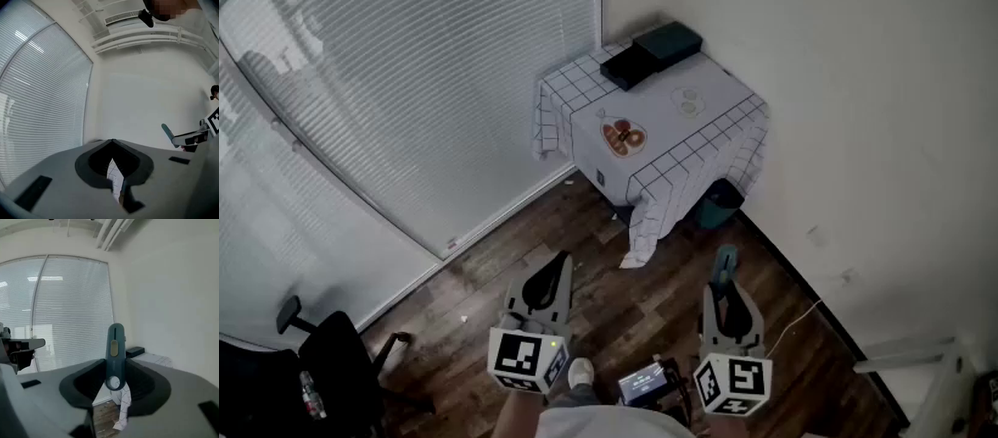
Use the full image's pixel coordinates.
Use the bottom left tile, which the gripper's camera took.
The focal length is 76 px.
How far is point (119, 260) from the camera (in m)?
1.311
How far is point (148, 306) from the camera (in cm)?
90.3
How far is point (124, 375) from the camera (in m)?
0.095
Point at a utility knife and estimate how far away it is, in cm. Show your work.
Pixel: (115, 346)
Opposite edges: (105, 356), (125, 357)
Size in the image = sqrt((125 - 105)^2 + (357 - 356)^2) = 20 px
Actual size ≈ 2.8 cm
Depth = focal length * actual size / size in the image = 76 * 2.8 / 20 = 10.6 cm
